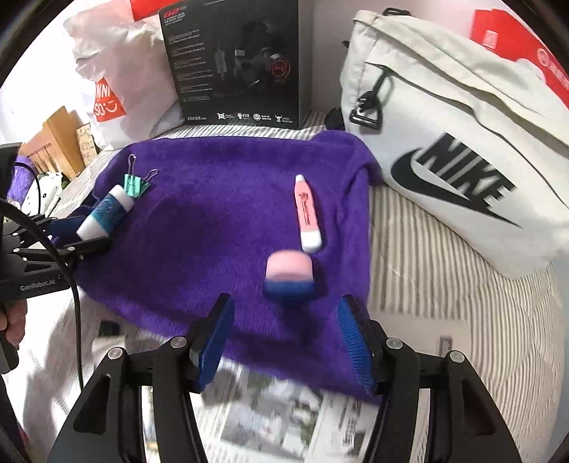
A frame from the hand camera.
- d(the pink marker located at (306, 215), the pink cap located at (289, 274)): 60 mm
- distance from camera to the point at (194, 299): 162 mm
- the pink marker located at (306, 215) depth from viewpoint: 192 mm
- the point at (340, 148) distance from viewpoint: 214 mm
